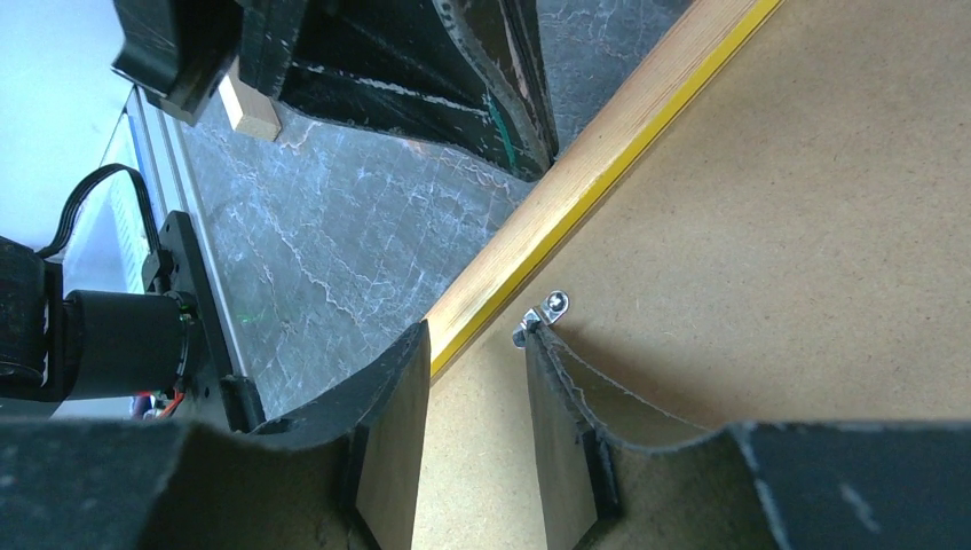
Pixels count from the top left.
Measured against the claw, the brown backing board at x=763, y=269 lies right.
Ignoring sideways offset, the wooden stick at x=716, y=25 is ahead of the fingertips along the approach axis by four centimetres.
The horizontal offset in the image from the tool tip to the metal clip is two centimetres right.
